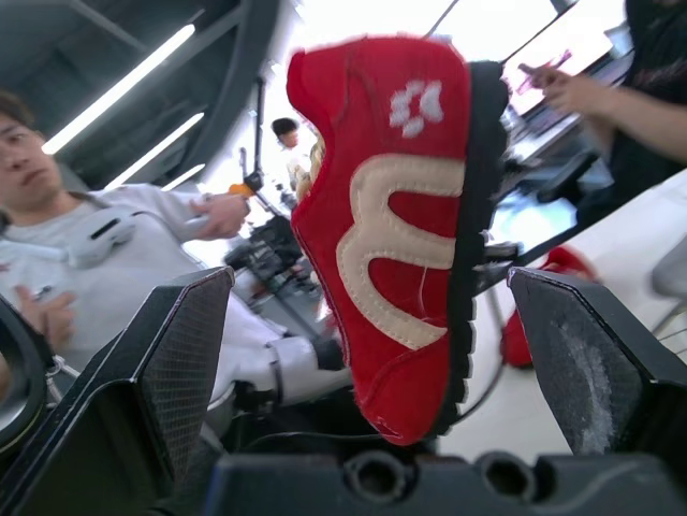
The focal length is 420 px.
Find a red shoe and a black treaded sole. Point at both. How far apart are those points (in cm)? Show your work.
Red shoe: pixel (409, 177), depth ≈ 11.7 cm
Black treaded sole: pixel (487, 139), depth ≈ 10.8 cm
Offset in the image plane ≈ 2.1 cm
Depth offset = 11.7 - 10.8 = 0.9 cm
Distance = √(offset in the image plane² + depth offset²) = √(2.1² + 0.9²) = 2.3 cm
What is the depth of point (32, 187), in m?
0.85
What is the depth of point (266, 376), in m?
0.45
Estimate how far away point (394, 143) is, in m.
0.12
